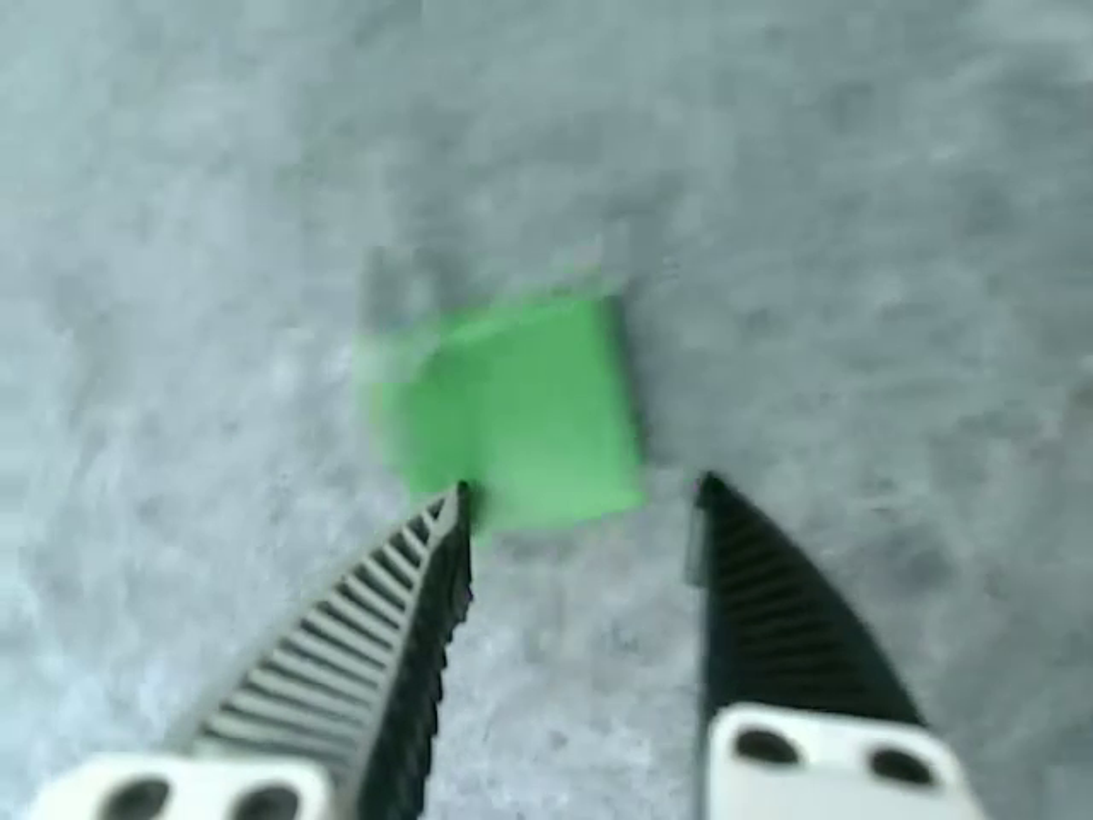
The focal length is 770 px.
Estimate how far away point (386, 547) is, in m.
0.107
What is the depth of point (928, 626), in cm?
14.3
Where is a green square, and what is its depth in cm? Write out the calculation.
Position in the image: (514, 412)
Endpoints: (376, 439), (632, 396)
Apparent size = sqrt((632 - 376)**2 + (439 - 396)**2) = 260 px
Actual size ~ 4.0 cm
Depth = focal length * actual size / apparent size = 770 * 4.0 / 260 = 11.8 cm
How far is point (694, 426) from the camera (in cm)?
12.2
